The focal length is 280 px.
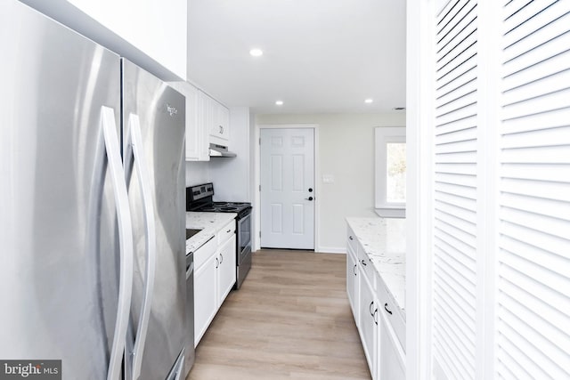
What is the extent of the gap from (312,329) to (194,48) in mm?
2429

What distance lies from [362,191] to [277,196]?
1403mm

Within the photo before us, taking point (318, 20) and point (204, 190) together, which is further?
point (204, 190)

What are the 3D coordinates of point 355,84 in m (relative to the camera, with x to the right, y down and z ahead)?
(0.75, -1.11, 2.97)

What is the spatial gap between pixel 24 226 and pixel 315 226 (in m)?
4.30

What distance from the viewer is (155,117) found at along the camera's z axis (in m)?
1.00

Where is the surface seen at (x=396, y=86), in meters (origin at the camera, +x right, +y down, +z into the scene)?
(1.20, -1.11, 3.04)

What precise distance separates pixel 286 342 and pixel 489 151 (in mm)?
2155

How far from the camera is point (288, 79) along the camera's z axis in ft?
9.10

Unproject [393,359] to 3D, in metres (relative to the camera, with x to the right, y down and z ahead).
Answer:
(0.49, 0.76, 1.27)

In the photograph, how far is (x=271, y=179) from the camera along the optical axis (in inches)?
187

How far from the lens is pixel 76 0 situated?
2.31 ft

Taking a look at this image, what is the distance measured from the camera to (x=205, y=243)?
217 cm

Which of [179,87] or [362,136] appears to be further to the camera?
[362,136]

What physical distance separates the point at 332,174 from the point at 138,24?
3887 millimetres

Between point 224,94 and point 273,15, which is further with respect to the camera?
point 224,94

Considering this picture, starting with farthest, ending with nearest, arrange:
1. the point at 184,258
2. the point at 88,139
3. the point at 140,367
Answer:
the point at 184,258 → the point at 140,367 → the point at 88,139

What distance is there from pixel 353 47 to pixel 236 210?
6.73ft

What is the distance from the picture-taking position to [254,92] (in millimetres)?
3248

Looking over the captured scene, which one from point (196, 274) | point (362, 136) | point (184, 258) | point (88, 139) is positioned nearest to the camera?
point (88, 139)

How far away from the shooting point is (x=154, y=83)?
0.99m

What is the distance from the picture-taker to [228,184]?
4152 mm

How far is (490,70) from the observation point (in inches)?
21.2
